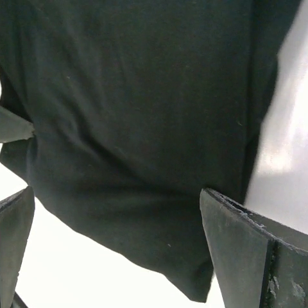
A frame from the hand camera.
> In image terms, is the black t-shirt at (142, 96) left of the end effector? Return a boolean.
false
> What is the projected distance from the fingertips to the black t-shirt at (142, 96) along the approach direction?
Around 5.1 cm forward.
